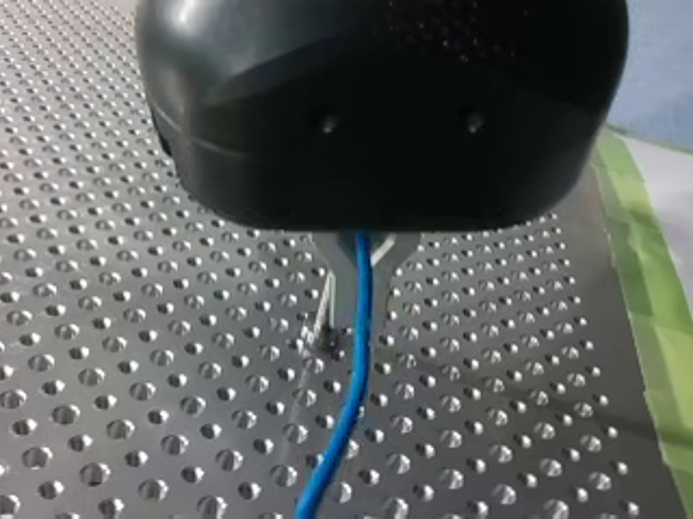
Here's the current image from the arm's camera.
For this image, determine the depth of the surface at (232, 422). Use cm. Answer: 24.3 centimeters
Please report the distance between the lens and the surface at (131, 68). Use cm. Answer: 51.3 centimeters
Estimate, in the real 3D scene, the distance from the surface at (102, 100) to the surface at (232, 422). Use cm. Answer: 29.7 centimeters
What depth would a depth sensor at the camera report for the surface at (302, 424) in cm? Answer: 25.0 centimeters
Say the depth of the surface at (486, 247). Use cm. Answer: 40.1 centimeters
